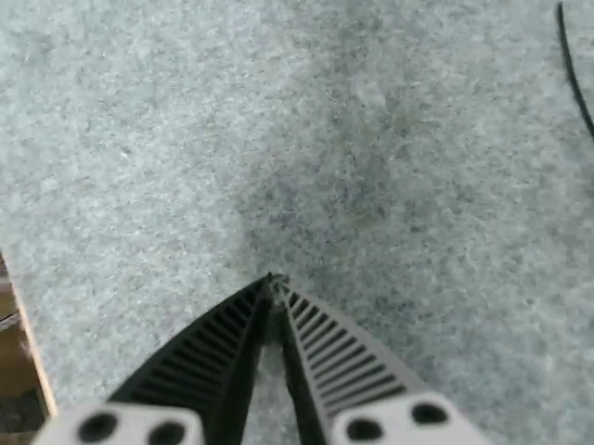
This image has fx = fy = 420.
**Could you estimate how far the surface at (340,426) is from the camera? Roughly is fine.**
7 centimetres

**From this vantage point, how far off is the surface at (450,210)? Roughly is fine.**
14 centimetres

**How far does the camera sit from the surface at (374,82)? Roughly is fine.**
15 centimetres

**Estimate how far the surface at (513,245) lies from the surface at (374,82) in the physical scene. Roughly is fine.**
7 centimetres

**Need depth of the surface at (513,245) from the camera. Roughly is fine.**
14 centimetres

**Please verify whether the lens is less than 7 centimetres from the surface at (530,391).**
no

